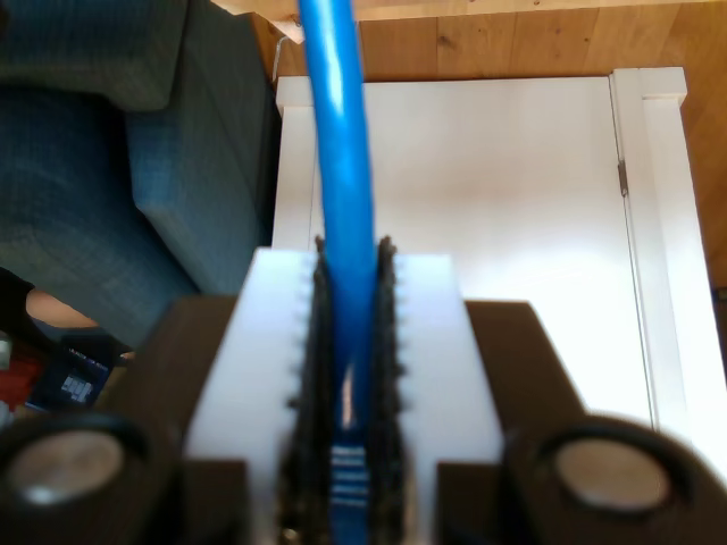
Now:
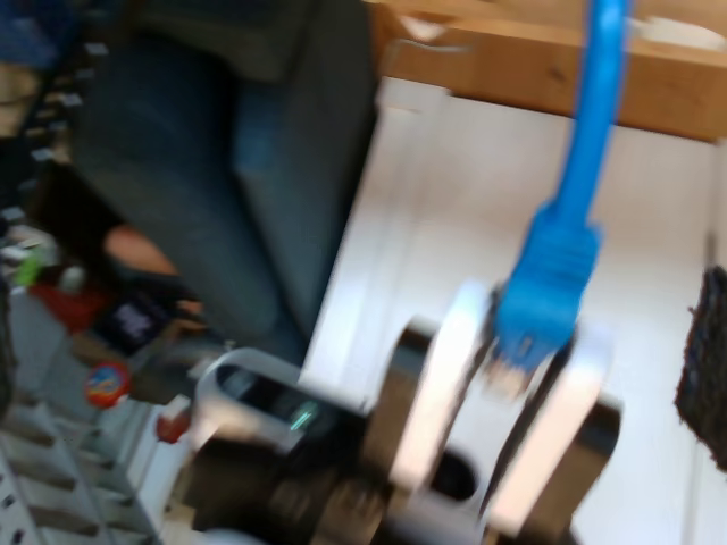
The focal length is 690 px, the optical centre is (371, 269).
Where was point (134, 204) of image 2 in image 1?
[40, 268]
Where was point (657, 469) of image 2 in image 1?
[623, 402]
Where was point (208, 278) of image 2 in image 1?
[139, 324]
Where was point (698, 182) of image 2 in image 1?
[600, 118]
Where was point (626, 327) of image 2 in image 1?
[564, 273]
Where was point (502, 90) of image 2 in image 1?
[395, 67]
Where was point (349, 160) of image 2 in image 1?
[259, 169]
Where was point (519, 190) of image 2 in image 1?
[434, 162]
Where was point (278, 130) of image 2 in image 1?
[176, 157]
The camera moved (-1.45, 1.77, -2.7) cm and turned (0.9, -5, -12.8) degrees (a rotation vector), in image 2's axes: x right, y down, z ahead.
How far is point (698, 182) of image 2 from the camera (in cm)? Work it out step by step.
In image 1: (600, 118)
Lens distortion: small
Corrected for the turn = (600, 118) rotated by (-0.9, 5, 12.8) degrees = (696, 187)
Disparity in y = 187 - 182 = 5 px, too small to triangulate
Depth by eye: about 193.0 cm
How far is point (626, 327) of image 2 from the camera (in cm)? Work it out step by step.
In image 1: (564, 273)
Lens distortion: small
Corrected for the turn = (564, 273) rotated by (-0.9, 5, 12.8) degrees = (623, 335)
Disparity in y = 335 - 327 = 8 px, too small to triangulate
Depth by eye: about 180.6 cm
